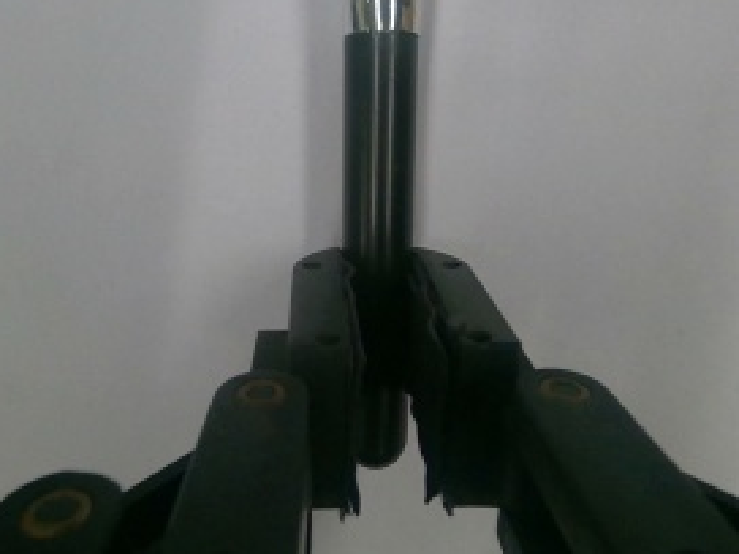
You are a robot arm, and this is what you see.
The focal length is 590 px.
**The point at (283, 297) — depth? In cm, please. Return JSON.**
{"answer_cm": 11.3}

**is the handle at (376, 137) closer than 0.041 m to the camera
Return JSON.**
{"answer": false}

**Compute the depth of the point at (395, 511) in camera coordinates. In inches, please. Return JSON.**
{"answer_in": 4.9}

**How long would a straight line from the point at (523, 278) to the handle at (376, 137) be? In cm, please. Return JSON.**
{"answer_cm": 4.8}

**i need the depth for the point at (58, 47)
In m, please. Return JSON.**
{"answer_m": 0.101}

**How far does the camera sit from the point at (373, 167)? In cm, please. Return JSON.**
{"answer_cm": 8.3}

